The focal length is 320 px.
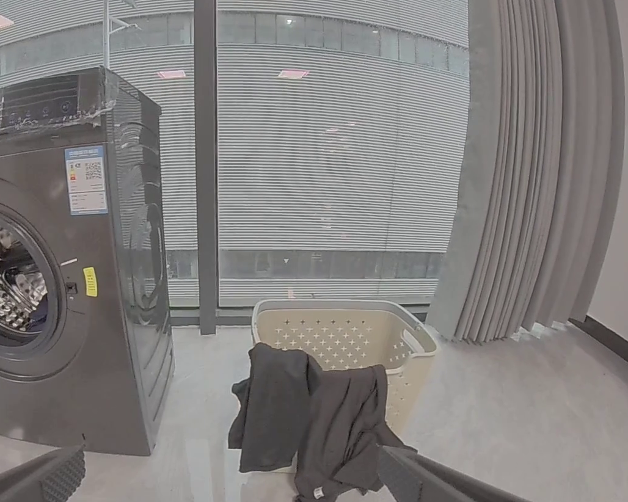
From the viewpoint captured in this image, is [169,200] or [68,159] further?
[169,200]

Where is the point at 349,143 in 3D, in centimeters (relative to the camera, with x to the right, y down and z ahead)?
(15.2, -42.9, 128.2)

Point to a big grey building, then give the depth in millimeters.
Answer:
(335, 164), 1292 millimeters

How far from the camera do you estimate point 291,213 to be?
1310mm

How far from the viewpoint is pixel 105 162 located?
41.9 cm

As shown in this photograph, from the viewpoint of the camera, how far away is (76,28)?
882mm

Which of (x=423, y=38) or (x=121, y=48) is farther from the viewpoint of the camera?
(x=423, y=38)

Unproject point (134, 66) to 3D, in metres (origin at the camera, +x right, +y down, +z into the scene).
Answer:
(-0.625, -0.724, 0.989)

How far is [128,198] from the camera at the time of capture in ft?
1.682

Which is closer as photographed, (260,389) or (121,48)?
(260,389)

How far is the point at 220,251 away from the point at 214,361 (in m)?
0.466

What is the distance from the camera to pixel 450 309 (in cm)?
136.2

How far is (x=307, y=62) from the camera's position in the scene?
1.152 meters

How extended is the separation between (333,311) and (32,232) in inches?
27.41

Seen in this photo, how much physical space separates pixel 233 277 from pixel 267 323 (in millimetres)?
620

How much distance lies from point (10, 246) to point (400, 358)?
3.692 ft

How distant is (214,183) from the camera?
1.090 metres

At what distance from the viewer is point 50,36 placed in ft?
2.802
